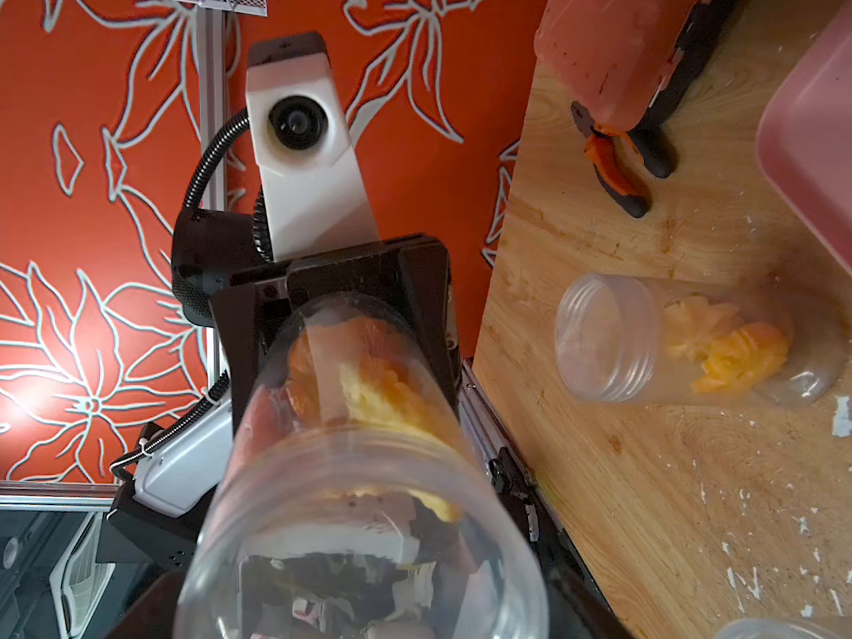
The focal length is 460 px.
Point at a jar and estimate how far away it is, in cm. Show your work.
Location: (651, 340)
Endpoints: (696, 403), (704, 284)
Span in pixels = sqrt((704 - 696)^2 + (403 - 284)^2) = 119 px
True span: about 6.1 cm
Distance from the camera = focal length * true span / span in pixels = 460 * 6.1 / 119 = 23.6 cm
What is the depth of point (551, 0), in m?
0.442
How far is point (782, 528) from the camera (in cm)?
25.6
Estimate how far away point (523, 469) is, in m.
0.549
